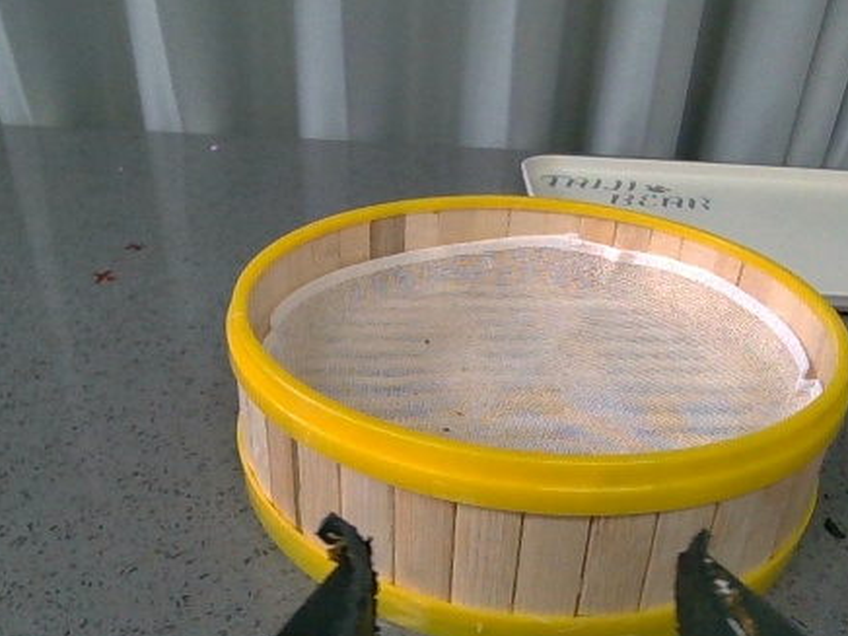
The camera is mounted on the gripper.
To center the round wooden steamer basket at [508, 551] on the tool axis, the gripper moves 7 millimetres right and 64 millimetres down.
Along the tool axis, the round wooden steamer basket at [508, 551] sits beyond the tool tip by 80 millimetres.
